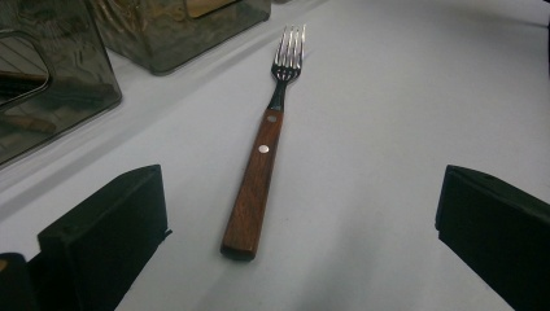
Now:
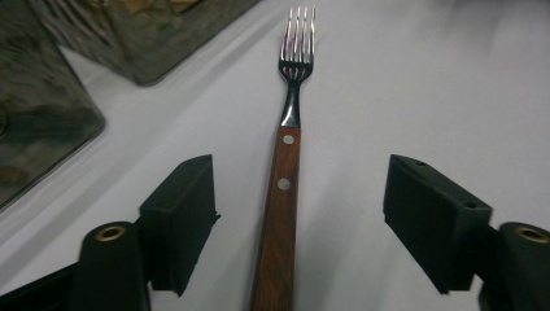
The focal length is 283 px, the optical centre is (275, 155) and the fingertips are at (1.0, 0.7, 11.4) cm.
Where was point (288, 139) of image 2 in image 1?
[272, 119]
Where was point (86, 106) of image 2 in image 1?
[109, 83]
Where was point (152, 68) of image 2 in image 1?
[166, 61]
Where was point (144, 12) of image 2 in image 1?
[166, 14]
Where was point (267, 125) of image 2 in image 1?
[256, 111]
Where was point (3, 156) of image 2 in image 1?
[40, 107]
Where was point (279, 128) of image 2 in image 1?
[265, 112]
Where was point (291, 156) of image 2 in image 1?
[272, 130]
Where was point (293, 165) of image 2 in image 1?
[274, 136]
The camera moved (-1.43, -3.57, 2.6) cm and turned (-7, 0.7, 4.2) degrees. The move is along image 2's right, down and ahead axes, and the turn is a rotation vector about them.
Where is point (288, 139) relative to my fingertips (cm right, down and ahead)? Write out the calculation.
Match in image 1: (272, 119)
Lens distortion: small
Corrected for the turn = (272, 119) rotated by (7, -0.7, -4.2) degrees = (264, 84)
Shift in y = 84 - 139 = -55 px
Pixels from centre = 84 - 155 = -71 px
Depth = (focal length × move down - pixels from centre × move ahead) / shift = (283 × (-3.57) - (-71) × 2.6) / (-55) = (-1010.31 - (-184.6)) / (-55) = -825.71 / (-55) = 15.0 cm
Right of the camera = (x - centre x) × depth / focal length = (288 - 275) × 15.0 / 283 = 0.7 cm
Down from the camera = (y - centre y) × depth / focal length = (139 - 155) × 15.0 / 283 = -0.8 cm
Offset = (right, down, depth) - fingertips = (0.7, -0.8, 15.0) - (1.0, 0.7, 11.4) = (-0.3, -1.5, 3.6) cm
Between the fingers? no
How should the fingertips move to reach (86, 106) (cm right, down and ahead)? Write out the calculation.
Match in image 1: (109, 83)
Lens distortion: small
Corrected for the turn = (109, 83) rotated by (7, -0.7, -4.2) degrees = (92, 57)
Shift in y = 57 - 106 = -49 px
Pixels from centre = 57 - 155 = -98 px
Depth = (focal length × move down - pixels from centre × move ahead) / shift = (283 × (-3.57) - (-98) × 2.6) / (-49) = (-1010.31 - (-254.8)) / (-49) = -755.51 / (-49) = 15.4 cm
Right of the camera = (x - centre x) × depth / focal length = (86 - 275) × 15.4 / 283 = -10.3 cm
Down from the camera = (y - centre y) × depth / focal length = (106 - 155) × 15.4 / 283 = -2.7 cm
Offset = (right, down, depth) - fingertips = (-10.3, -2.7, 15.4) - (1.0, 0.7, 11.4) = (-11.3, -3.4, 4.0) cm
Between the fingers? no
